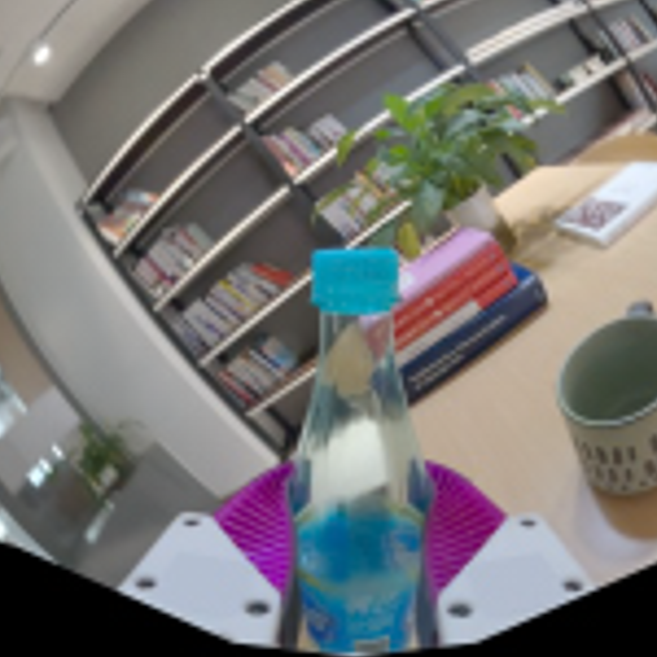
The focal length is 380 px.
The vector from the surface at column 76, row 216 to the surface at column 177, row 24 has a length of 1.38 m.
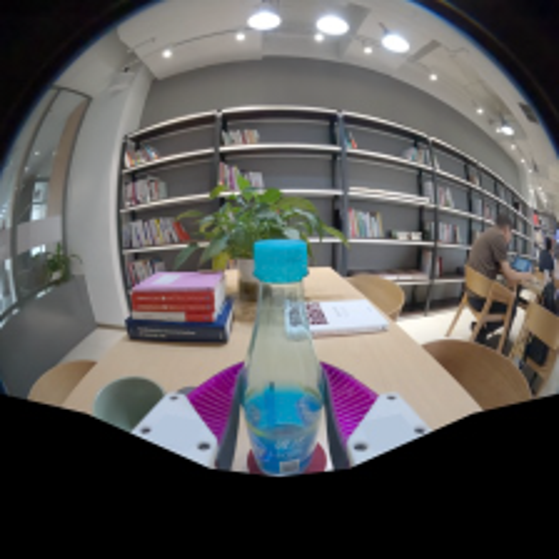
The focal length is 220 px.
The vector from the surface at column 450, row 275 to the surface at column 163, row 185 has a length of 3.39 m.
